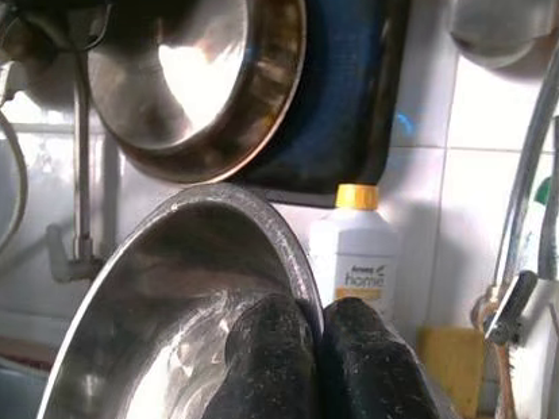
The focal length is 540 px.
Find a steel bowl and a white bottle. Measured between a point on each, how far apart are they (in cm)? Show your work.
Steel bowl: pixel (197, 65), depth ≈ 52.2 cm
White bottle: pixel (353, 243), depth ≈ 49.5 cm
Gap across the image ≈ 22.6 cm
Depth gap = 52.2 - 49.5 = 2.7 cm
Total distance = √(gap across the image² + depth gap²) = √(22.6² + 2.7²) = 22.8 cm
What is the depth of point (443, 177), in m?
0.559
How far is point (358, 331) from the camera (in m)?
0.085
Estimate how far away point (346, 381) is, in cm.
7.3
